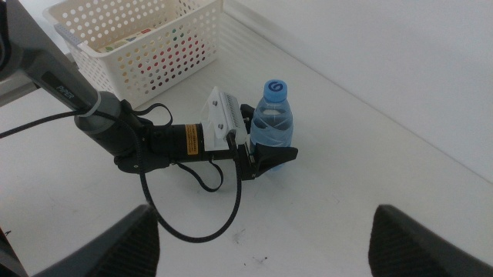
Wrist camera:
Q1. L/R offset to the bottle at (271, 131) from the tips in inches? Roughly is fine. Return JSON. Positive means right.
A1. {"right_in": 1}

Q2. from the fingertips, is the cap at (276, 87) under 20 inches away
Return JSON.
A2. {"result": true}

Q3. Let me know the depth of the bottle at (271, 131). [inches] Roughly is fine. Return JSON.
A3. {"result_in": 19}

